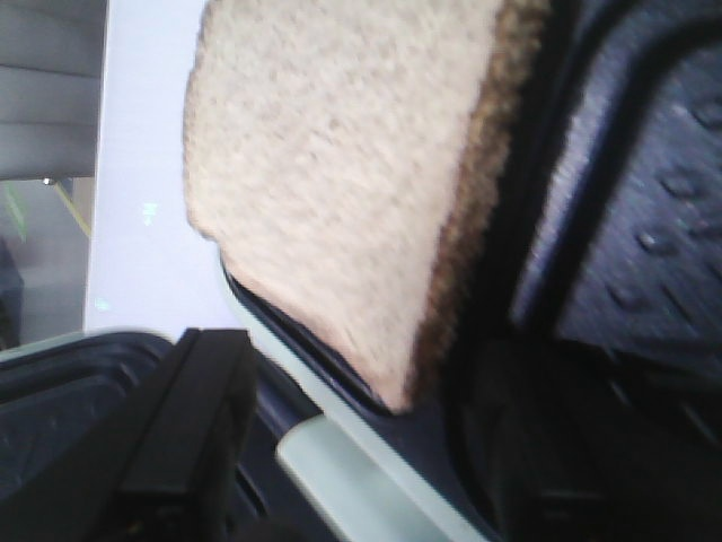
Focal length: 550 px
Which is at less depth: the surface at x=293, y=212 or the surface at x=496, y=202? The surface at x=496, y=202, it seems.
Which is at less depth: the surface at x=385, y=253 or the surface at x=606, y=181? The surface at x=606, y=181, it seems.
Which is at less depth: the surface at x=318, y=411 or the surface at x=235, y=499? The surface at x=235, y=499, it seems.
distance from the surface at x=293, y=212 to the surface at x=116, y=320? Estimated: 39.0 centimeters.
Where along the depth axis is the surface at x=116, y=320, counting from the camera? About 49.0 centimeters.
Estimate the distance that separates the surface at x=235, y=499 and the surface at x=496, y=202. Around 10.8 centimeters.
